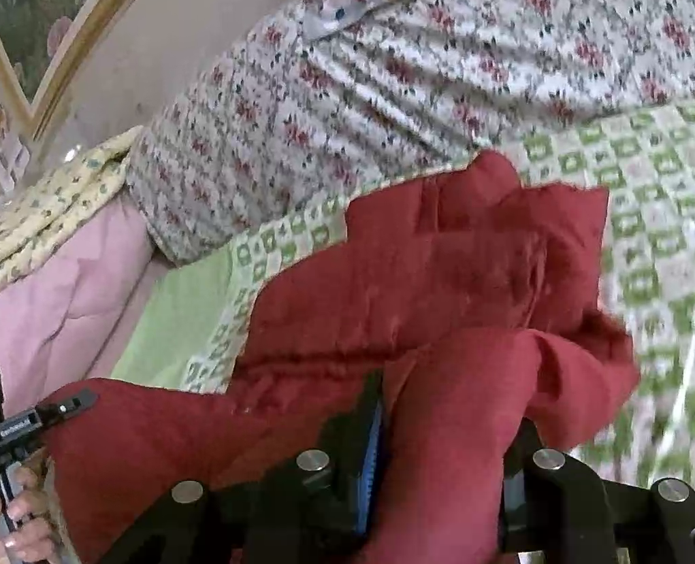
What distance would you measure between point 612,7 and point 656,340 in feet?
1.608

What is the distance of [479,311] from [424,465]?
0.932ft

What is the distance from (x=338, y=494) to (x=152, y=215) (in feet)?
3.335

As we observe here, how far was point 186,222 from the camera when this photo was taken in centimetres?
91.9

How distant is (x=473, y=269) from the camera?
0.371 m

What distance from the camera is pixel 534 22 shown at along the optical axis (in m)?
0.476

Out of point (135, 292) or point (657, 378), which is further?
point (135, 292)

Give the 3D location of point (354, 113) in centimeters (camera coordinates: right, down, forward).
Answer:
(0.4, -26.8, 63.3)

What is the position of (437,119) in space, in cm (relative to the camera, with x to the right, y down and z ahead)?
(13.2, -25.0, 59.9)

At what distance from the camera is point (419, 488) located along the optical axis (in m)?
0.074

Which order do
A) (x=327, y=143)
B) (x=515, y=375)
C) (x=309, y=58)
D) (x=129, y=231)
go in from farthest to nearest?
(x=129, y=231), (x=327, y=143), (x=309, y=58), (x=515, y=375)

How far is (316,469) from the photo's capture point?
0.079 metres

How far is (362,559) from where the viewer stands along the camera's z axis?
2.59 inches

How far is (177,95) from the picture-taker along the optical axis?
79.0 cm

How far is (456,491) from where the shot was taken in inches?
2.83

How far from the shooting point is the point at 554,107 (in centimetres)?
51.3

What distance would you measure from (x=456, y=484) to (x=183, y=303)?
96.9 centimetres

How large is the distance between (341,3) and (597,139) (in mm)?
437

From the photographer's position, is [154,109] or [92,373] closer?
[92,373]

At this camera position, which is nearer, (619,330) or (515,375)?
(515,375)

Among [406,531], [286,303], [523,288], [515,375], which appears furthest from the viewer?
[286,303]

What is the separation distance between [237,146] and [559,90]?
22.05 inches

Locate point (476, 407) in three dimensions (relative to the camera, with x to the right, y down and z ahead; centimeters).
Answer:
(2.9, 2.9, 9.1)
